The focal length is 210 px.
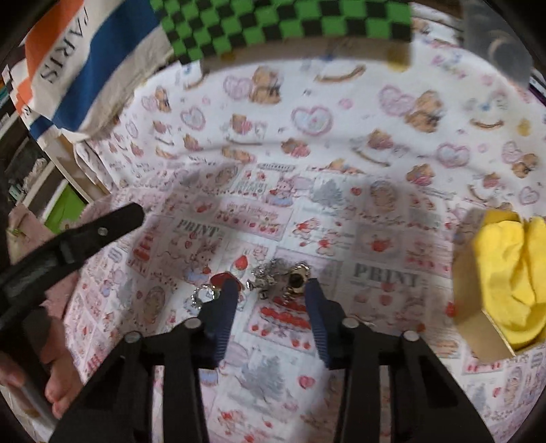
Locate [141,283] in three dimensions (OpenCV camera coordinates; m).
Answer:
(-0.137, 0.056, 0.184)

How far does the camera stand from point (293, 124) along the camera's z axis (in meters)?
0.17

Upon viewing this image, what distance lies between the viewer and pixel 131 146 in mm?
274

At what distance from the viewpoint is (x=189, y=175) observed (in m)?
0.26

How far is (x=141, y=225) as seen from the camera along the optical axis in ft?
0.41

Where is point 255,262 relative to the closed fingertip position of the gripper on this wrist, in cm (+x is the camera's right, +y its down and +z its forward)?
(-1.4, -1.0, 3.9)

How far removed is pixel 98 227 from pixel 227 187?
0.15 meters

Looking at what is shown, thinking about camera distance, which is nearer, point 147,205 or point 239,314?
point 239,314

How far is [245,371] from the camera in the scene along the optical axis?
0.12m

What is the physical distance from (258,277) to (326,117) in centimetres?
14.4

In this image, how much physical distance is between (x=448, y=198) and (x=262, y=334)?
0.701ft

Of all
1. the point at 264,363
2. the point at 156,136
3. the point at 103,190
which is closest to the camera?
the point at 264,363

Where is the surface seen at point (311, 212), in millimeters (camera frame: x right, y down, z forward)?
(35, -15, 183)

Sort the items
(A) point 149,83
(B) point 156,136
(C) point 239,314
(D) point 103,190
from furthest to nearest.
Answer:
(D) point 103,190 → (B) point 156,136 → (A) point 149,83 → (C) point 239,314

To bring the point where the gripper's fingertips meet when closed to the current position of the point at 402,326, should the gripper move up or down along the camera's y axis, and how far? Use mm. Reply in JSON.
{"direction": "down", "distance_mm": 31}

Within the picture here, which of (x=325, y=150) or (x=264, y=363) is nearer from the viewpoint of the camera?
(x=264, y=363)

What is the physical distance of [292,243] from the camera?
171mm

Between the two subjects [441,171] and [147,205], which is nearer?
[441,171]

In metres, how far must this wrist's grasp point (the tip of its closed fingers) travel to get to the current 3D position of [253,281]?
0.04

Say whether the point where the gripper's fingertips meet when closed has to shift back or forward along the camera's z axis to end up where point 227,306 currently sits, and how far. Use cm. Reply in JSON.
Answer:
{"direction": "back", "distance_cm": 3.7}

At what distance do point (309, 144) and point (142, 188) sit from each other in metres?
0.27

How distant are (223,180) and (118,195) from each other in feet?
0.79

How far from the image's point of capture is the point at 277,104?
6.23 inches

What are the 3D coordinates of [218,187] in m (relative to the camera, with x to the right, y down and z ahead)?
(-0.061, -0.049, 0.231)

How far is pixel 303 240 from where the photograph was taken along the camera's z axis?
6.70 inches

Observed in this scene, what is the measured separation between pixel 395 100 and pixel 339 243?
0.406 ft

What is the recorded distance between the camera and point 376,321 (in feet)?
0.40
